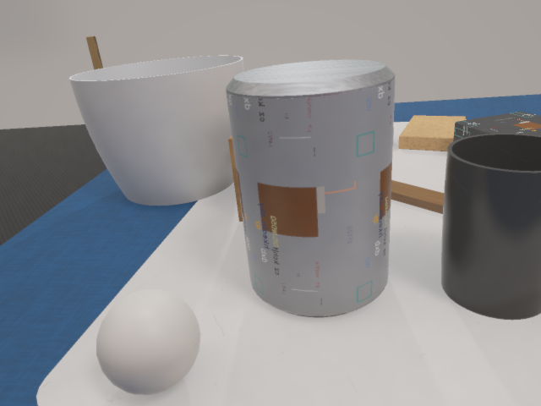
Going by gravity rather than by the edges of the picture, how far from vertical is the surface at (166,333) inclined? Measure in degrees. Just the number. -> 39
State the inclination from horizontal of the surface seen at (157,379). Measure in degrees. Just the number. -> 84
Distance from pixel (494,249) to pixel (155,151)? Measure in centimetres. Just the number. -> 22.9
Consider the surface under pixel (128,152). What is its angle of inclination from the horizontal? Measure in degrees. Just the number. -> 80
